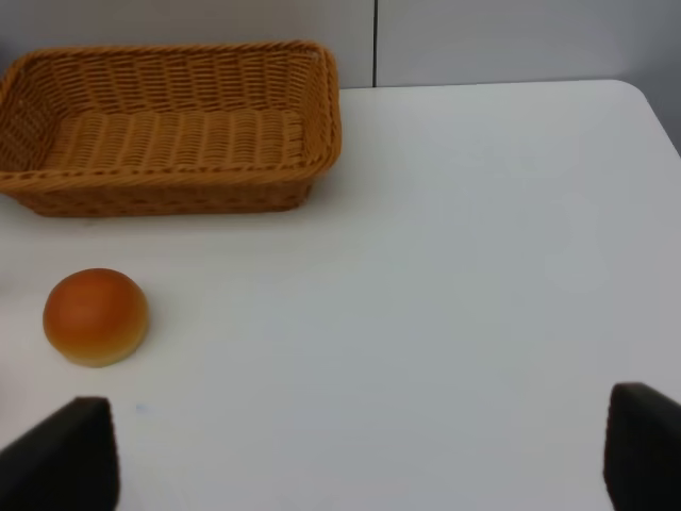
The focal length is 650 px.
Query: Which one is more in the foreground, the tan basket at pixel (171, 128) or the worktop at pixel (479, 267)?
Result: worktop
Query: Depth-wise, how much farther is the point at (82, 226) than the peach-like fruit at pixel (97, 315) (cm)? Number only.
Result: 12.3
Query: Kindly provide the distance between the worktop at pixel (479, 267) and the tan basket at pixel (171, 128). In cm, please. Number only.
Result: 32.7
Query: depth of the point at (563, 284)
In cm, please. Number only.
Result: 49.7
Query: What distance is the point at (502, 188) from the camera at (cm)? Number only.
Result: 57.3
